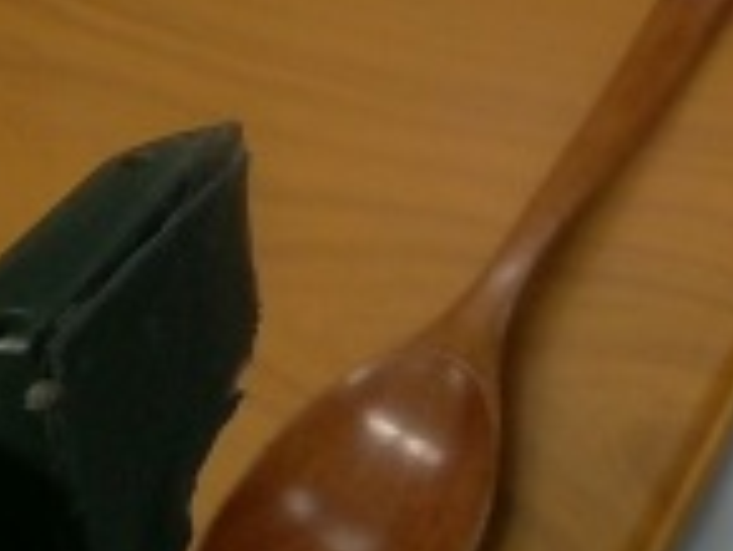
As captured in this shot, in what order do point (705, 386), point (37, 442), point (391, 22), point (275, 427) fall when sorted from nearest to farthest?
1. point (37, 442)
2. point (705, 386)
3. point (275, 427)
4. point (391, 22)

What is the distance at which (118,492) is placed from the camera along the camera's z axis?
0.077m

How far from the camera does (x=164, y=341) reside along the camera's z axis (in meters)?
0.083

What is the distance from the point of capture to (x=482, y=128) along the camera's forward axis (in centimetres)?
23.8

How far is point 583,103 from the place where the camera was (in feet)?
0.762

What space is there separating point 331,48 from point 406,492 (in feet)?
0.405

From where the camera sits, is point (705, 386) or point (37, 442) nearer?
point (37, 442)

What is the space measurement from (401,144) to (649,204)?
58 millimetres

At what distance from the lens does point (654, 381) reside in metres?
0.193

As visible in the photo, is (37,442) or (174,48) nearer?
(37,442)

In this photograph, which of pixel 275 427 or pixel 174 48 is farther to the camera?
pixel 174 48

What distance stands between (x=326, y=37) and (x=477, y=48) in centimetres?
4.0

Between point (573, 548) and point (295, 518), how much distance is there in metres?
0.045

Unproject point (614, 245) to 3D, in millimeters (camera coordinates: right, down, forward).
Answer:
(49, -6, 211)

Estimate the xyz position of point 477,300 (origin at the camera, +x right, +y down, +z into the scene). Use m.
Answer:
(0.022, 0.005, 0.209)

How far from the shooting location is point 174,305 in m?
0.084

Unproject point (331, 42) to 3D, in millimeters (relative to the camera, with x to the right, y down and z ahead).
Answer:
(-8, -57, 267)

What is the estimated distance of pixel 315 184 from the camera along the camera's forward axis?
0.800ft

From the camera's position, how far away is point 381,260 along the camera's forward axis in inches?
8.96

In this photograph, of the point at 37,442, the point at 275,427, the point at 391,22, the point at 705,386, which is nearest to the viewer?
the point at 37,442

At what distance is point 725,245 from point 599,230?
0.082 feet

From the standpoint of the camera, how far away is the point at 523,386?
20.2cm

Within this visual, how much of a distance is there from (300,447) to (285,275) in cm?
5.0
